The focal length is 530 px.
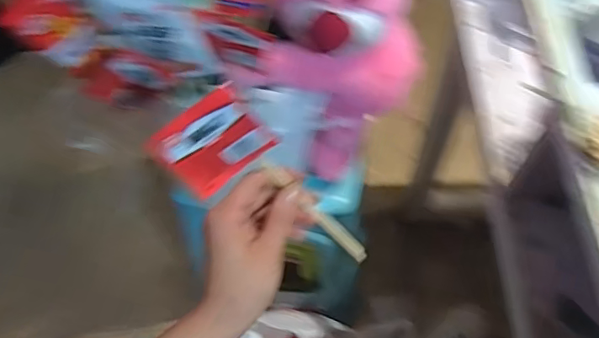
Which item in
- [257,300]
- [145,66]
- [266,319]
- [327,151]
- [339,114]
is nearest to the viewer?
[257,300]

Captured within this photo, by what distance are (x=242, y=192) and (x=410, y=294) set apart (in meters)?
0.799

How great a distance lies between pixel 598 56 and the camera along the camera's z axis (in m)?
0.597

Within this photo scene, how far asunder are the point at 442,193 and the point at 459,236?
0.093m

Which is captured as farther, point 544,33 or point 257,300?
point 544,33

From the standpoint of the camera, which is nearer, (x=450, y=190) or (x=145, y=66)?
(x=145, y=66)

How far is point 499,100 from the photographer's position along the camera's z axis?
62.6 centimetres

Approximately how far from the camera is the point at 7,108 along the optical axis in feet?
4.343

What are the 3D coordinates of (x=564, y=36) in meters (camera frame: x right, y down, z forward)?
(0.229, -0.114, 0.461)

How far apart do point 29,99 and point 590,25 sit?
1.242 meters

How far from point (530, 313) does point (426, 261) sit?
1.868 feet

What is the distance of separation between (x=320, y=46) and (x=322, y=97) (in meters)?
0.089

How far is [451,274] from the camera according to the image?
3.466 feet

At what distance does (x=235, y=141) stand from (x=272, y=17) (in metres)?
0.213

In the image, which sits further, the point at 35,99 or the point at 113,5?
the point at 35,99

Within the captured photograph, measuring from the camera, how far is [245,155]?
14.64 inches

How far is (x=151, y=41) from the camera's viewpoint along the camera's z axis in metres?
0.446

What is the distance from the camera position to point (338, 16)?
49.3cm

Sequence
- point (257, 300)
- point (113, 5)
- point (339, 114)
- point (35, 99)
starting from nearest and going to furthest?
point (257, 300) → point (113, 5) → point (339, 114) → point (35, 99)

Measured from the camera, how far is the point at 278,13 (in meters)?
0.528

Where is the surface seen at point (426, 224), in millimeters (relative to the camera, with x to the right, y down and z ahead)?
(262, 115, 1082)

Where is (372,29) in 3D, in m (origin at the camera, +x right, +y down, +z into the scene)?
(0.070, -0.133, 0.516)

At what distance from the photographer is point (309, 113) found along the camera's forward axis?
60.1 centimetres
